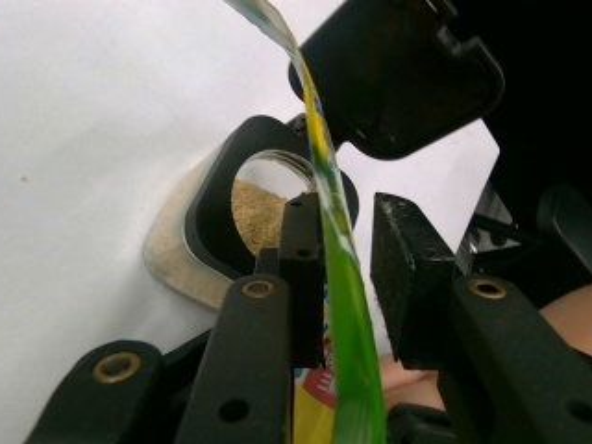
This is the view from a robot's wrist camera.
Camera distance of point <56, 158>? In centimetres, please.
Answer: about 20.5 cm
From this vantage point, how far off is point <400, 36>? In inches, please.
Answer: about 5.9 in
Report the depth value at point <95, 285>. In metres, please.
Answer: about 0.203 m
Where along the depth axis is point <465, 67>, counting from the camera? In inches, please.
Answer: about 6.0 in
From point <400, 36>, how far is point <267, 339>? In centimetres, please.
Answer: about 13.2 cm
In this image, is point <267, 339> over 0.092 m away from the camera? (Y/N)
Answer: N
